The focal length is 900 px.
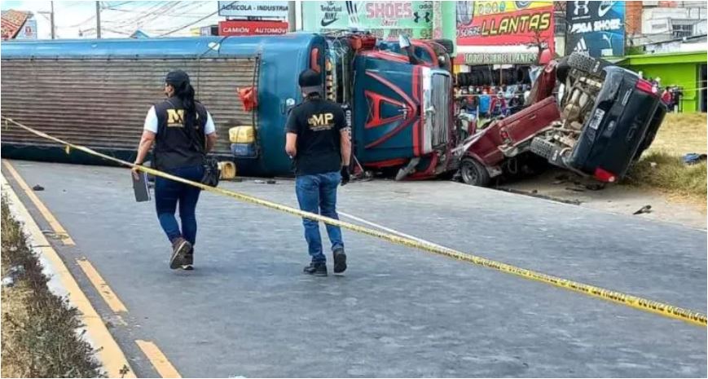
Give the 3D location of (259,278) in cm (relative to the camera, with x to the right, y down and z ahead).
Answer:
(-78, 73, 745)

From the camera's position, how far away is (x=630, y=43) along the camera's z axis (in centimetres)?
4228

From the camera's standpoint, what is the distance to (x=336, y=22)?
38219 millimetres

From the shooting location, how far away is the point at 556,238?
1020 centimetres

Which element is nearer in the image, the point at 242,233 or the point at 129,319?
the point at 129,319

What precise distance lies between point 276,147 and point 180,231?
7185mm

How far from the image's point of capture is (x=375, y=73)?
599 inches

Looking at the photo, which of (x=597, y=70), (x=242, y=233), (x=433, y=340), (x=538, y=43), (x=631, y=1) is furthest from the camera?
(x=631, y=1)

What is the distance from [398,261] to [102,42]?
33.4ft

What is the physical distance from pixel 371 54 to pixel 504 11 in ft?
93.0

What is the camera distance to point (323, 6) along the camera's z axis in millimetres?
37938

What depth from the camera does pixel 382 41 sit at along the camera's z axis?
53.6 ft

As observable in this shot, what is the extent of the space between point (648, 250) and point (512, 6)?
33.9 meters

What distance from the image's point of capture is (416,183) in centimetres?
1574

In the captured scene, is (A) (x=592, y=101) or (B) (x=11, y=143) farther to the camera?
(B) (x=11, y=143)

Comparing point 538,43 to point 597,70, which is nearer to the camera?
point 597,70

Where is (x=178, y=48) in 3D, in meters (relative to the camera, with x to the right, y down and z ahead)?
(-3.03, -2.44, 15.64)

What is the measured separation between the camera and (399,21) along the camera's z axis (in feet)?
123

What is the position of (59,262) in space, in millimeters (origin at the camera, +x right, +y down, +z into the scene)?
(-2428, 599, 7461)

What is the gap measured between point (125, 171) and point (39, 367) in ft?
39.7

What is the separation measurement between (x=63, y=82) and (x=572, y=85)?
910 cm

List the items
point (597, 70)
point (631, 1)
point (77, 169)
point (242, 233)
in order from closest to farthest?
point (242, 233), point (597, 70), point (77, 169), point (631, 1)

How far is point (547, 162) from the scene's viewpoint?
1636 centimetres
